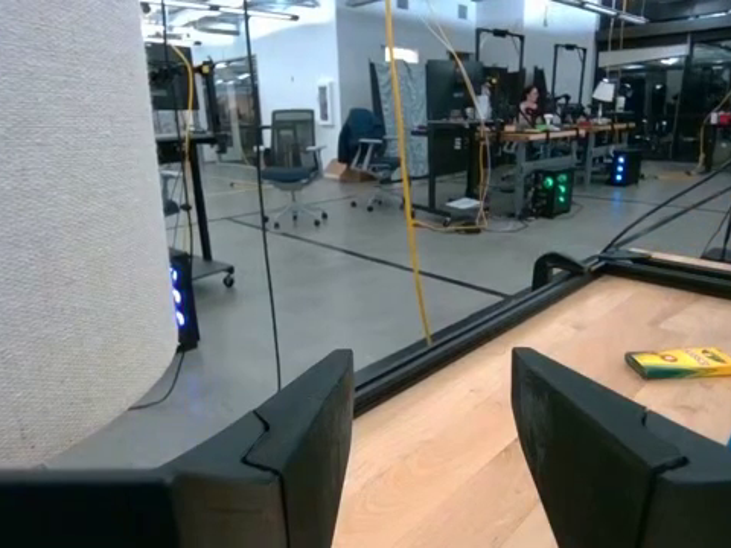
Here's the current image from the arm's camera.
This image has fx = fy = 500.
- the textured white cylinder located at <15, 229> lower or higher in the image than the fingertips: higher
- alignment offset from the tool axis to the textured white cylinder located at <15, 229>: left by 104 mm, up by 25 mm
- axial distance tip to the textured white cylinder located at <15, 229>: 25 mm
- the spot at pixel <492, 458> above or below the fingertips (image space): below
